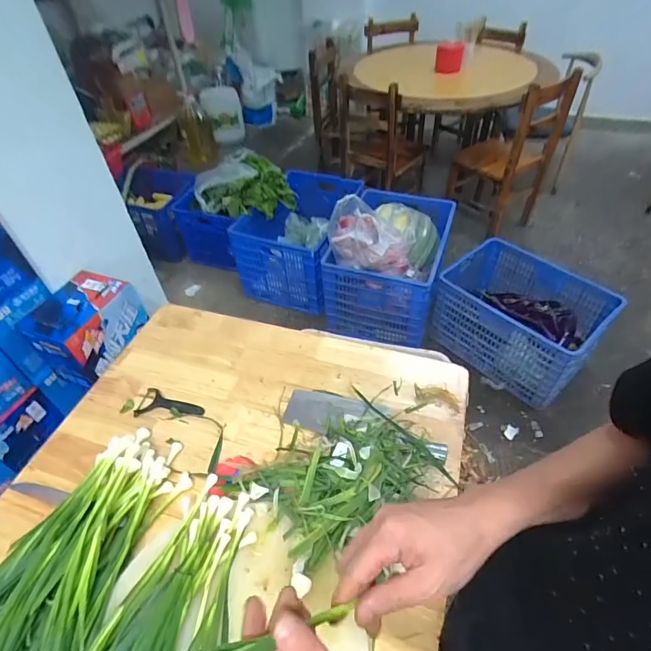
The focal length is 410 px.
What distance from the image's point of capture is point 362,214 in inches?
67.05

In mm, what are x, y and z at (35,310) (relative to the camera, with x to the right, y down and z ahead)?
(-935, -48, 1326)

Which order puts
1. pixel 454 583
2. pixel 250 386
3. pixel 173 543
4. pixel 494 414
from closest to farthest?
1. pixel 454 583
2. pixel 173 543
3. pixel 250 386
4. pixel 494 414

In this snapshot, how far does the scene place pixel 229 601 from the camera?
57.6 centimetres

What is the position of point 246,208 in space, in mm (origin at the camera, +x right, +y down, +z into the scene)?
(-392, -583, 2052)

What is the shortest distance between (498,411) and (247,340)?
3.792 feet

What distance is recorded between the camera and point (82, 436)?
819 millimetres

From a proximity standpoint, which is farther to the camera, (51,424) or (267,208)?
(267,208)

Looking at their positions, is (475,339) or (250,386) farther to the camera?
(475,339)

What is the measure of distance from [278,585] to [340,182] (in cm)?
212.7

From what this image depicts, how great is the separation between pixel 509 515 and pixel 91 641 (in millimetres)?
561

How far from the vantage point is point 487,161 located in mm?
2272

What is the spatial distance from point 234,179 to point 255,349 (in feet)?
4.78

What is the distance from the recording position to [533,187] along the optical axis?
93.61 inches

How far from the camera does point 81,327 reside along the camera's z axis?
50.77 inches

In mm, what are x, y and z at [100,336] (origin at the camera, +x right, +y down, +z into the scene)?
(-738, 37, 1348)

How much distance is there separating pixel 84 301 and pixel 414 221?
138.2cm

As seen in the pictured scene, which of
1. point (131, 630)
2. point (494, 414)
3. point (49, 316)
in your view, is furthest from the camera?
point (494, 414)

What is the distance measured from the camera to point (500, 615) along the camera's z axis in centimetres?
36.8

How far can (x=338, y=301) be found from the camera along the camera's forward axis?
6.014ft

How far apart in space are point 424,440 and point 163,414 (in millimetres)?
518

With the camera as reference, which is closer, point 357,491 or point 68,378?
point 357,491

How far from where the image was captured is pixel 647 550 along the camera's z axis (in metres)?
0.25
